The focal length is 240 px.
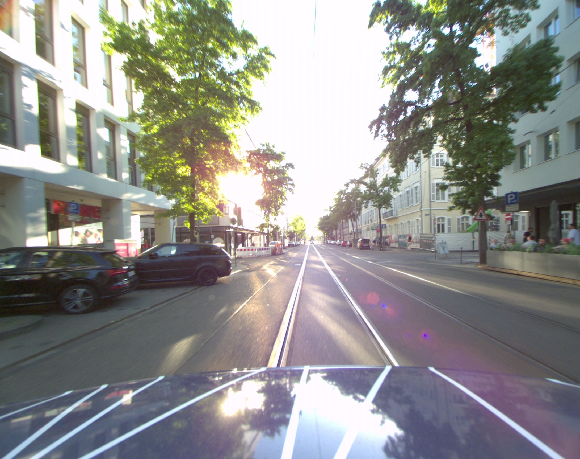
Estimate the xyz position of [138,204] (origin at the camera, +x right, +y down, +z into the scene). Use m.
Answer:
(-8.03, -1.31, 13.75)

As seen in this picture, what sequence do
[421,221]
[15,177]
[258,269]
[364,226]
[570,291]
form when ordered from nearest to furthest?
[570,291]
[15,177]
[258,269]
[421,221]
[364,226]

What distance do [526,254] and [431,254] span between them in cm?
1421

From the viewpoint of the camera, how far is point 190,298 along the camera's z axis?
8.42 meters

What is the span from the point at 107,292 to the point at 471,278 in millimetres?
12406

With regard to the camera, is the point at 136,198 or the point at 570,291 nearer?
the point at 570,291

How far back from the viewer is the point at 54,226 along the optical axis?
13129 mm

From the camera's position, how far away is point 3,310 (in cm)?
574

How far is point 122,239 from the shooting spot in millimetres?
12409

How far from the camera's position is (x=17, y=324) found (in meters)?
5.62

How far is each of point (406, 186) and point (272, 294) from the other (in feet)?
103

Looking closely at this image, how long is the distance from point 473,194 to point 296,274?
10.6 metres

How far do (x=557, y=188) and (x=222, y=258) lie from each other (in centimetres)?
1513

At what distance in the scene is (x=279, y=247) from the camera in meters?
32.7

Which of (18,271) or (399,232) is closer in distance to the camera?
(18,271)

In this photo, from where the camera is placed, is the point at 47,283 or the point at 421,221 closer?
the point at 47,283

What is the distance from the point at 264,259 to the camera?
906 inches

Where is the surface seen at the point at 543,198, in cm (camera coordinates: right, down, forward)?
(1364, -168, 1212)

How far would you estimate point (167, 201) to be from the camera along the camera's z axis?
44.8ft

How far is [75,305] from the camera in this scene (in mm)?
6182

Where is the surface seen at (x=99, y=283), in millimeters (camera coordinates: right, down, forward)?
(-4721, 1363, 6353)

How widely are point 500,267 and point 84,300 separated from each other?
14549 mm

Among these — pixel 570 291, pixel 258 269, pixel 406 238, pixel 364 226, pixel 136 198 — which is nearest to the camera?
pixel 570 291
